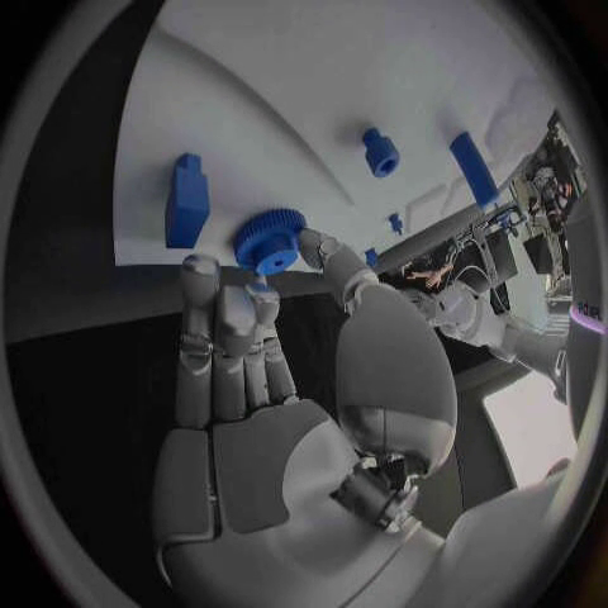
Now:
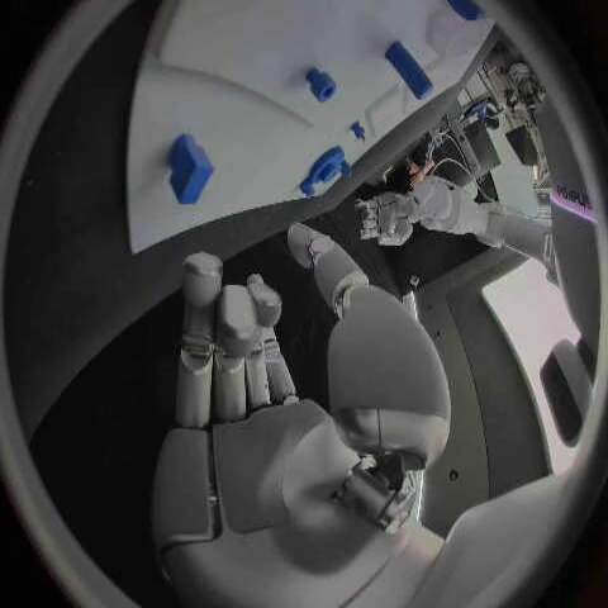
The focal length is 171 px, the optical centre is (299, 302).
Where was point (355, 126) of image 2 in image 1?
[393, 217]
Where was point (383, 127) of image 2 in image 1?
[420, 225]
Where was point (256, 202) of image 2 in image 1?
hidden
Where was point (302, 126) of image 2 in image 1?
[339, 198]
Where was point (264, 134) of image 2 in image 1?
[293, 193]
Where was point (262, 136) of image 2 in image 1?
[291, 194]
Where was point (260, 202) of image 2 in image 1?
hidden
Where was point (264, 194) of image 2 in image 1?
hidden
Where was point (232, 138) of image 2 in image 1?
[251, 182]
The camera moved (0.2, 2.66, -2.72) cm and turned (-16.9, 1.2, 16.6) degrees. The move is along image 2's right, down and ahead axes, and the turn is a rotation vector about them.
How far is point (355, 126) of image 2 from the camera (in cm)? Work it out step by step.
In image 1: (393, 217)
Lens distortion: too large to triangulate
Estimated depth ≈ 16.5 cm
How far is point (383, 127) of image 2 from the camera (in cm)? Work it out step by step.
In image 1: (420, 225)
Lens distortion: too large to triangulate
Estimated depth ≈ 21.2 cm
